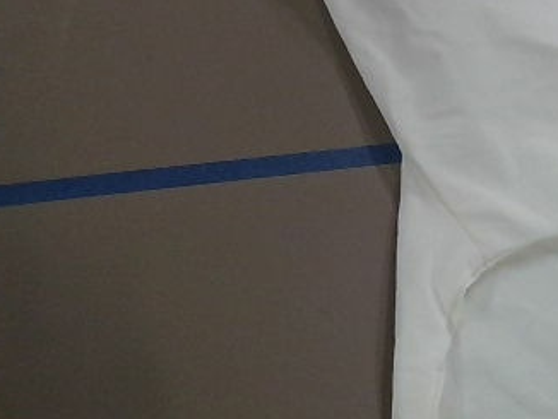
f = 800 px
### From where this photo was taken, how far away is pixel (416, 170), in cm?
approx. 36.5 cm

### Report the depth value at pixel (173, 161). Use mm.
approx. 371 mm

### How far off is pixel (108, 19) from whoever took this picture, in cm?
approx. 39.3 cm

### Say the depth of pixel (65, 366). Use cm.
approx. 34.3 cm

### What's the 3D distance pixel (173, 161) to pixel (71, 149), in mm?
approx. 46 mm

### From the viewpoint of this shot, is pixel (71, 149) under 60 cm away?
yes

